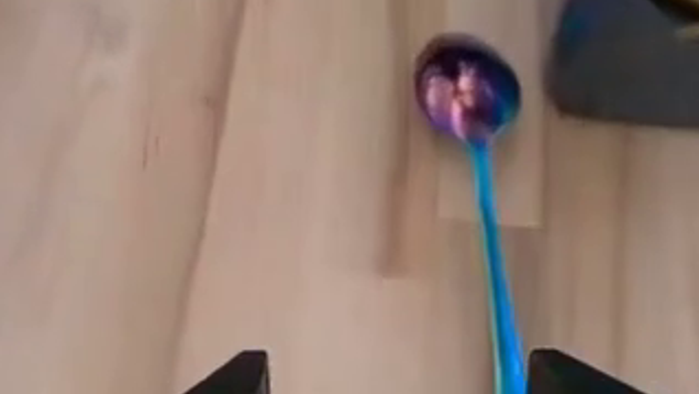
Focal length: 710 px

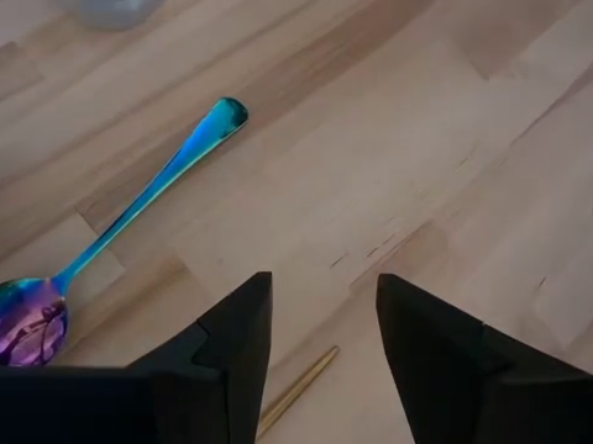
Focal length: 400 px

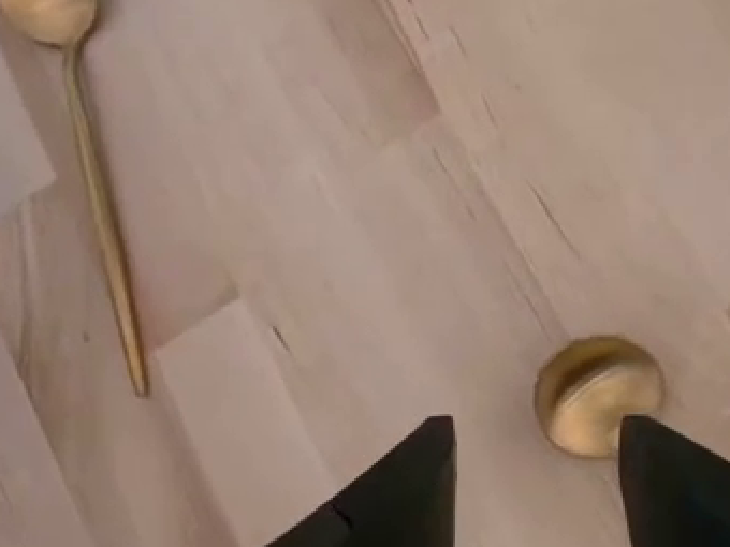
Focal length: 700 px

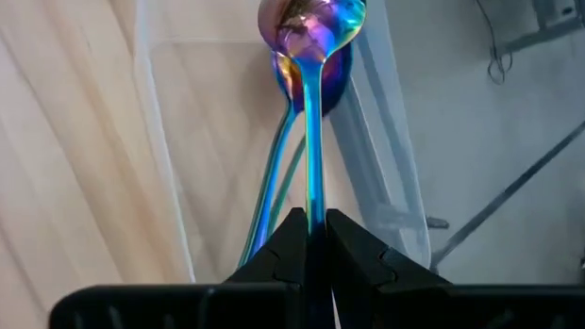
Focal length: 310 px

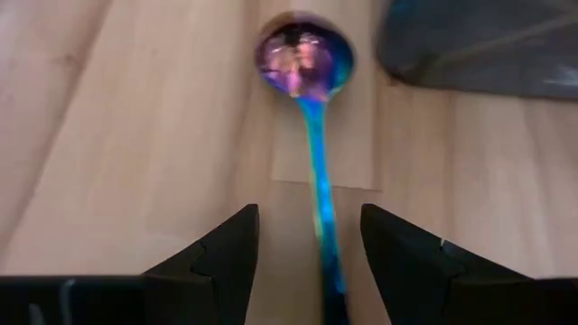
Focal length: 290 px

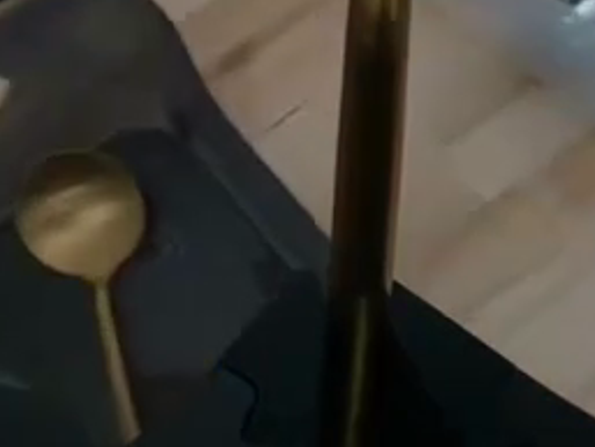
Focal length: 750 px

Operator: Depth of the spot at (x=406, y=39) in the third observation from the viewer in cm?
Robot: Approximately 25.0 cm.
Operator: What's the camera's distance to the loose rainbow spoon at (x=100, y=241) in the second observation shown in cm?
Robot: Roughly 20.9 cm.
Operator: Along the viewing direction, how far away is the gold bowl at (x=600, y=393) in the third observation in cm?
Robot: It's about 19.4 cm away.
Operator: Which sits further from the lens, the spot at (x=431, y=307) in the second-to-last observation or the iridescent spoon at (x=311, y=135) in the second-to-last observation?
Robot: The iridescent spoon at (x=311, y=135) in the second-to-last observation, I'd say.
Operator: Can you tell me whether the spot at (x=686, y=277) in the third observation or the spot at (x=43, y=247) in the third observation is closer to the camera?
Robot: the spot at (x=686, y=277) in the third observation
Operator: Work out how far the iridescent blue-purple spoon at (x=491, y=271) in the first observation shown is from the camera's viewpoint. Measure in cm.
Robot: Estimated at 27.5 cm.
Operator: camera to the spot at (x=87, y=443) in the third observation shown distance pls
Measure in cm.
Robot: It's 26.4 cm away.
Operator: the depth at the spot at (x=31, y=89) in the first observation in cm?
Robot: 31.8 cm.
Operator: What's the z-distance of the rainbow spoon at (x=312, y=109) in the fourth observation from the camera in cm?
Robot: 11.0 cm or so.
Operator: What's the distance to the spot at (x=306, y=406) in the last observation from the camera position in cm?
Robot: Maybe 6.8 cm.
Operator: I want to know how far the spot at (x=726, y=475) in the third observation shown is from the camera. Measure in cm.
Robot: Maybe 7.5 cm.
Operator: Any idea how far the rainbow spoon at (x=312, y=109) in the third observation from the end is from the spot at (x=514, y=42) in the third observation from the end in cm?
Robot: About 312.1 cm apart.
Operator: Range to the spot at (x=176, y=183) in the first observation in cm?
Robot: Roughly 29.7 cm from the viewpoint.
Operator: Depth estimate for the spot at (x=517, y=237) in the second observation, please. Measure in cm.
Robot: I'd say 28.0 cm.
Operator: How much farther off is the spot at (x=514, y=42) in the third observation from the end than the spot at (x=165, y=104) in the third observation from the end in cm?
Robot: The spot at (x=514, y=42) in the third observation from the end is farther by 226.8 cm.
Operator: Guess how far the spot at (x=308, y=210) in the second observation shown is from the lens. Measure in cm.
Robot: 24.3 cm, roughly.
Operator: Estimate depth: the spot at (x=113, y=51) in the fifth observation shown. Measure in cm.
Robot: I'd say 13.9 cm.
